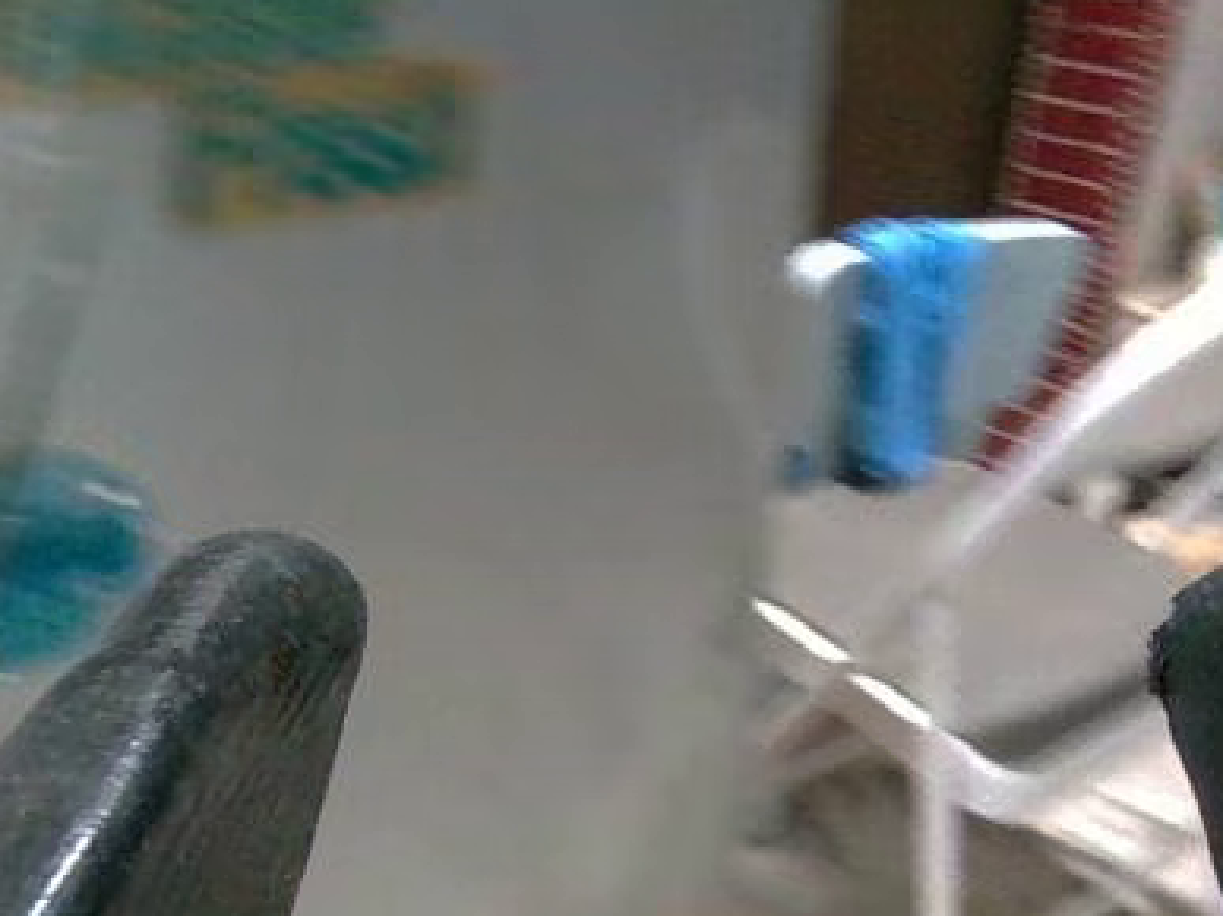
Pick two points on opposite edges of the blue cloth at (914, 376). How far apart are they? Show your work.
Actual size ≈ 21.2 cm
Edge pixels: (914, 219), (914, 481)
Size in the image = 481 − 219 = 262 px
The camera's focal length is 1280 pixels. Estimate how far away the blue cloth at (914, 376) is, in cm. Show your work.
Depth = focal length × actual size / size in the image = 1280 × 21.2 / 262 = 103.6 cm
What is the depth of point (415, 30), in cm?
35.7
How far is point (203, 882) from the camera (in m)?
0.071
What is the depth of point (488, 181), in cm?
40.0
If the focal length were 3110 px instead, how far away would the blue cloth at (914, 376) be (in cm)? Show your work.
Depth = focal length × actual size / size in the image = 3110 × 21.2 / 262 = 251.6 cm
